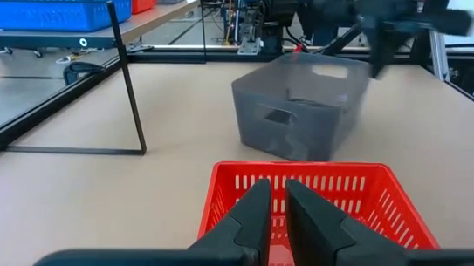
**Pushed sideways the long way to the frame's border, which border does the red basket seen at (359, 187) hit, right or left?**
left

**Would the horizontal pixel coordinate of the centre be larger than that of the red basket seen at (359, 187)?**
no

